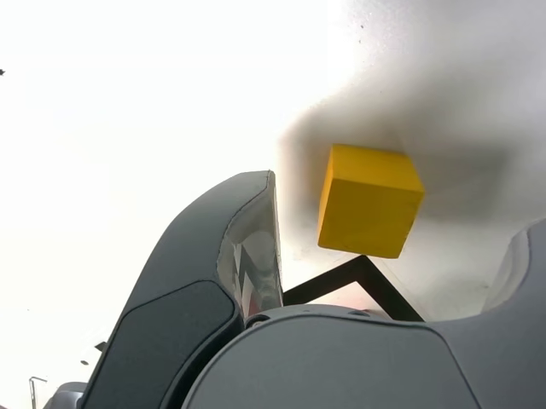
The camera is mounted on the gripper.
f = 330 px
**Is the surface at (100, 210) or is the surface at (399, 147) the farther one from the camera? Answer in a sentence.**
From the camera's viewpoint, the farther of the surface at (100, 210) and the surface at (399, 147) is the surface at (100, 210).

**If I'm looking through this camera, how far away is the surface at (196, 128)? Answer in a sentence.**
In this image, the depth of the surface at (196, 128) is roughly 18.4 centimetres.

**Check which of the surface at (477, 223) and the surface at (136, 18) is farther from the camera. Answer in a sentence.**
Looking at the surface at (477, 223) and the surface at (136, 18), the one further back is the surface at (477, 223).

